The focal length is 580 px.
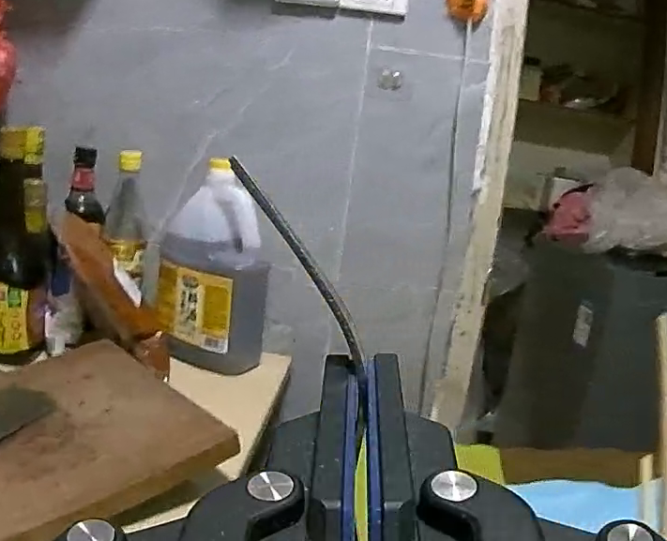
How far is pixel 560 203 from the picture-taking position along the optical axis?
1.706 meters

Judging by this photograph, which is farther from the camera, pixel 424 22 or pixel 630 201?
pixel 630 201

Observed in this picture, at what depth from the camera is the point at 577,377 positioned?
119.0cm

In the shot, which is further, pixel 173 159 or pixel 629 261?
pixel 629 261

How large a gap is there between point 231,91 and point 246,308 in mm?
279

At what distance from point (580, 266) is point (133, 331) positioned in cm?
102.1

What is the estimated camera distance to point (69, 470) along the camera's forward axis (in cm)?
38.9

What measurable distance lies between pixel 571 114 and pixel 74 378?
1.913 metres

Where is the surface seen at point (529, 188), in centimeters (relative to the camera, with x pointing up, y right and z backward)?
(28.7, 70.5, -197.6)

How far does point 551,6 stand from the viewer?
6.020ft

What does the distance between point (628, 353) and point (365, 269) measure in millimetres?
711

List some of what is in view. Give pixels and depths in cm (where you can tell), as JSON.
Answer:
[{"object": "wooden cutting board", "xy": [70, 463], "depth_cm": 39.7}, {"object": "desk", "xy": [248, 386], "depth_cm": 66.9}, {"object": "thin dark metal utensil handle", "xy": [299, 253]}]

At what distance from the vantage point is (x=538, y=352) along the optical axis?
144.2cm

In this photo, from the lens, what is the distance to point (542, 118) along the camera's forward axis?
1.939 meters

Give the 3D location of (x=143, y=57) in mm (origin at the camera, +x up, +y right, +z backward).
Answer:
(284, -261, -713)

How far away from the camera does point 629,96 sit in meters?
1.859

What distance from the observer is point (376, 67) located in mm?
694

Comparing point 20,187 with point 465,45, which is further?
point 465,45
